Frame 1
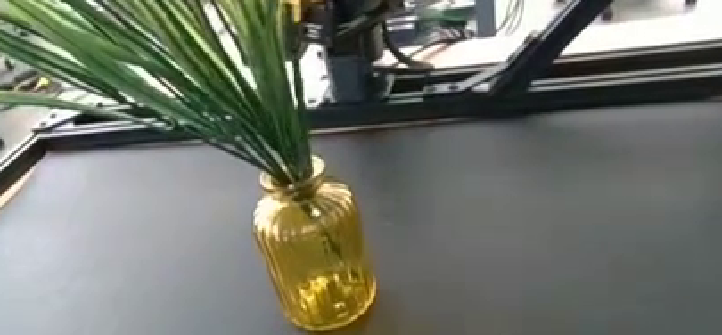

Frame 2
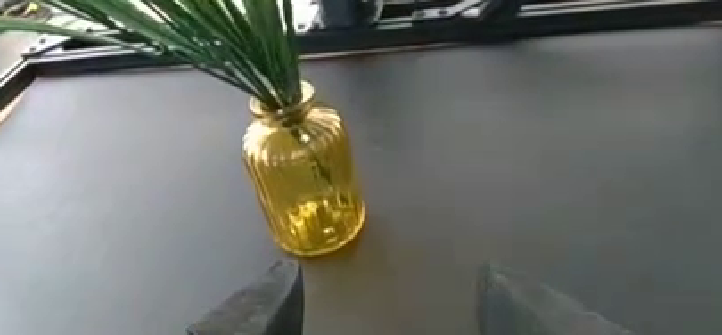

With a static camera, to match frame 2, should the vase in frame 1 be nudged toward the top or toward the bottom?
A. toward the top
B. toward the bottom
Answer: A
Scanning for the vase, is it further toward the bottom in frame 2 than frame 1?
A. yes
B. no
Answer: B
